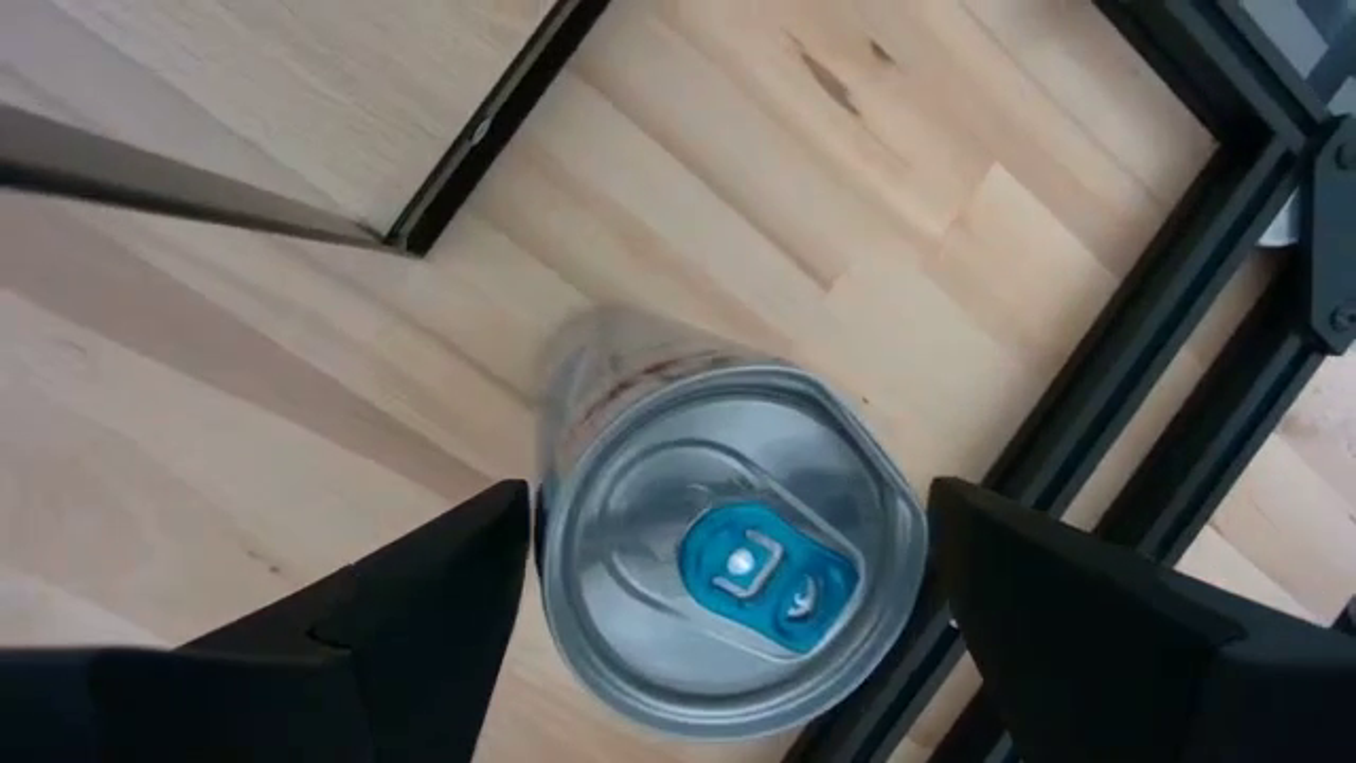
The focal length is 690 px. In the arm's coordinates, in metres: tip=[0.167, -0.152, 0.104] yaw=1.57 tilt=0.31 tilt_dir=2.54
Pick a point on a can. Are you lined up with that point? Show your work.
Can: pixel (732, 533)
Spot straight below the gripper: (738, 503)
Gap right in the picture ≈ -0.008 m
Gap up in the picture ≈ 0.004 m
Picture right, in the arm's axes = (cos(yaw), sin(yaw)) = (cos(1.57), sin(1.57)) = (0.001, 1.000)
Picture up, in the arm's axes = (-sin(yaw), cos(yaw)) = (-1.000, 0.001)
Move = gap right × picture right + gap up × picture up = -0.008 × (0.001, 1.000) + 0.004 × (-1.000, 0.001) = (-0.004, -0.008) m
Goal = tip + move = (0.167, -0.152) + (-0.004, -0.008) = (0.163, -0.160) m
Distance to move = √((-0.004)² + (-0.008)²) = 0.009 m
Lined up (within 0.02 m)? 0.009 < 0.02, so yes
